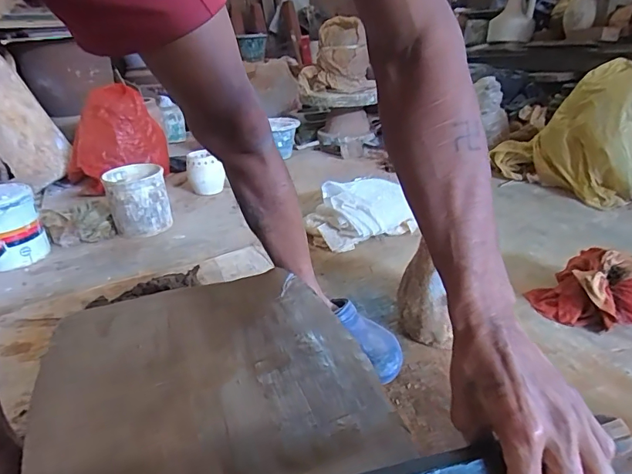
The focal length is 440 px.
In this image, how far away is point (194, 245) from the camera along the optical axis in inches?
50.18

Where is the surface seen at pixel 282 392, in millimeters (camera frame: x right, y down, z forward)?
(-36, 167, 472)

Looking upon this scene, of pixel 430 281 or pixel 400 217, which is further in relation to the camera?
pixel 400 217

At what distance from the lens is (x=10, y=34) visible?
183.6cm

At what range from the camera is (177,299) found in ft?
2.101

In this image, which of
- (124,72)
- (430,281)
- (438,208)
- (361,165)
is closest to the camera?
(438,208)

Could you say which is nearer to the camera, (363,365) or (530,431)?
(530,431)

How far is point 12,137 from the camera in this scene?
163.9cm

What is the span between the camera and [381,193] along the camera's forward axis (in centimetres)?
136.4

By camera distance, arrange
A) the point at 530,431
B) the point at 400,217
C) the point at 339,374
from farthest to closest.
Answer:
the point at 400,217
the point at 339,374
the point at 530,431

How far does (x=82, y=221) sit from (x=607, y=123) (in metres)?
1.707

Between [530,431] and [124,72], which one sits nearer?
[530,431]

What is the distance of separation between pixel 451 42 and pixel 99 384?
485 mm

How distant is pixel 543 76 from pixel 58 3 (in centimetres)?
249.2

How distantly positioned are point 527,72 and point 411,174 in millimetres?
2519

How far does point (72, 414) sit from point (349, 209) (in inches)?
36.12

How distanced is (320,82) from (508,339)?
6.435 feet

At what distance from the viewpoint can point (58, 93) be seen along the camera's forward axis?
77.55 inches

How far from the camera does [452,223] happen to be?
35.9 cm

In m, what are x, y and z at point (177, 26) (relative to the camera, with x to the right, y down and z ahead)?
(-0.165, -0.251, 0.526)

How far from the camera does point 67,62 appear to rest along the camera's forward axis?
6.470 feet

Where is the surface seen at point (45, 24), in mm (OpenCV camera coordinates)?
(-1221, -961, 1992)

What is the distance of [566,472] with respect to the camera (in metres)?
0.292
